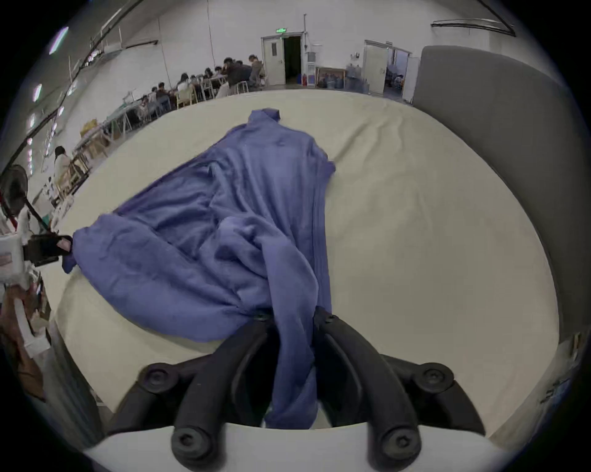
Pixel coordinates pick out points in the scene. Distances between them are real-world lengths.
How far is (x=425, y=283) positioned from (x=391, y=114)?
0.70 meters

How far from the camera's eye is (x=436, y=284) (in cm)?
14.0

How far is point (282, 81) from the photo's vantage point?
15.985 ft

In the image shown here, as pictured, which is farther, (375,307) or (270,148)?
(270,148)

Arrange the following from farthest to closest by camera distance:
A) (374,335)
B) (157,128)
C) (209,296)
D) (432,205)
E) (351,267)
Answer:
(157,128) > (432,205) > (209,296) > (351,267) > (374,335)

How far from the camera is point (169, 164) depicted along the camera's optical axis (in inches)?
12.12

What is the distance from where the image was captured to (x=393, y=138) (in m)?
0.34

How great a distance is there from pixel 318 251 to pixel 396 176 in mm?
193

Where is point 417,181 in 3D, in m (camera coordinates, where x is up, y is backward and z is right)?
(0.092, -0.239, 0.206)

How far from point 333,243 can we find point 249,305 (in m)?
0.11

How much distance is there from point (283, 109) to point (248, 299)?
58.8 centimetres

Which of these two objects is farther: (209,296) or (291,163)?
(291,163)

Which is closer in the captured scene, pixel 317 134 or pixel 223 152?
pixel 223 152

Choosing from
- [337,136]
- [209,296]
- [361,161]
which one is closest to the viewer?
[209,296]

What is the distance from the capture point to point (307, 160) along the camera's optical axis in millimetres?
240

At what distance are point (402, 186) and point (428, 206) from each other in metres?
0.05

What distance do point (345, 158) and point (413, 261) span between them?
0.662 feet

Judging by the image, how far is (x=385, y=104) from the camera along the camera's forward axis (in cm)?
66.5

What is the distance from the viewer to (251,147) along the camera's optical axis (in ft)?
0.92

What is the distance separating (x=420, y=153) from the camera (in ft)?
1.01

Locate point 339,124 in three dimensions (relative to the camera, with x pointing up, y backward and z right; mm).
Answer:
(288, -384, 113)

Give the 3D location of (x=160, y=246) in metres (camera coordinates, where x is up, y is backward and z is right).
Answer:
(-0.014, -0.200, -0.190)

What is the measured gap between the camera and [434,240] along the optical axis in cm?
17.1
